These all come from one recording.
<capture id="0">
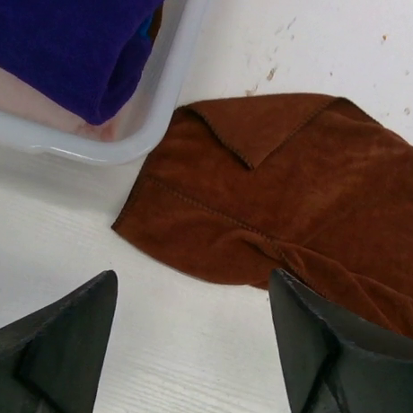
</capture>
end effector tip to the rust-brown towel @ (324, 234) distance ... 21.7 centimeters
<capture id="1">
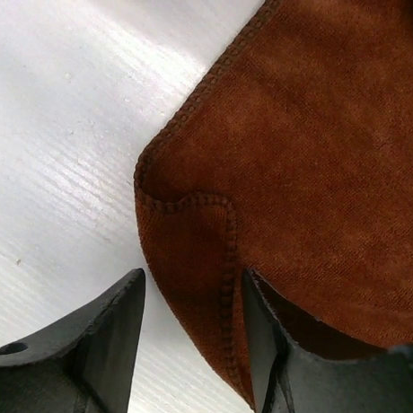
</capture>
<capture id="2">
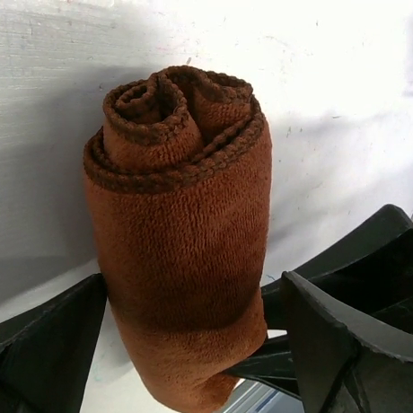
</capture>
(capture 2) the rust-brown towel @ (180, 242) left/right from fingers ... 0.2 centimeters to the left
